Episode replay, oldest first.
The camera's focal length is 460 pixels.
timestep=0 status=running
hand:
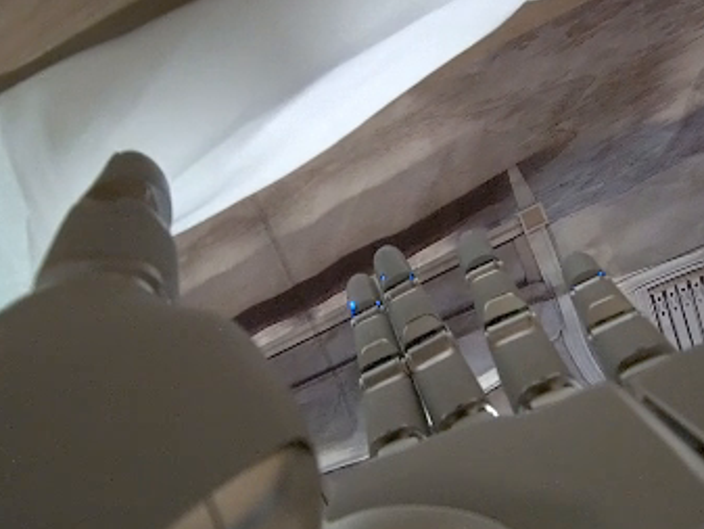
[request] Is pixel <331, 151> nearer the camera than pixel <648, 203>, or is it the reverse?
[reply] Pixel <648, 203>.
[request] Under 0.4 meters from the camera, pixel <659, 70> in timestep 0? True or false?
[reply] False.
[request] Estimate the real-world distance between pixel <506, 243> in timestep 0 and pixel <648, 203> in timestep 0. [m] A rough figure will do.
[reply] ~0.16 meters.
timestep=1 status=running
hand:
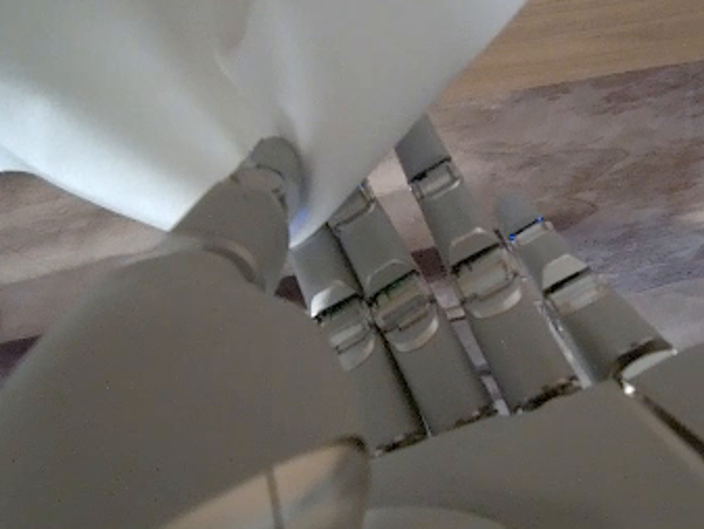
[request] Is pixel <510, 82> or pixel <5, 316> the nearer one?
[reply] Pixel <510, 82>.
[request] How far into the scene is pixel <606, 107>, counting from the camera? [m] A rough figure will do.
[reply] ~0.43 meters.
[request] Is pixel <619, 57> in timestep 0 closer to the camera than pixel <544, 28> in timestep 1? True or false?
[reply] False.
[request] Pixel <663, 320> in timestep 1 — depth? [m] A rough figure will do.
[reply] ~0.39 meters.
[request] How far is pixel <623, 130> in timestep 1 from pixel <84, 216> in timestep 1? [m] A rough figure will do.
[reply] ~0.55 meters.
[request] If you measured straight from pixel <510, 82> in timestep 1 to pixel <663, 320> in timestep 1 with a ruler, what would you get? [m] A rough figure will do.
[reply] ~0.24 meters.
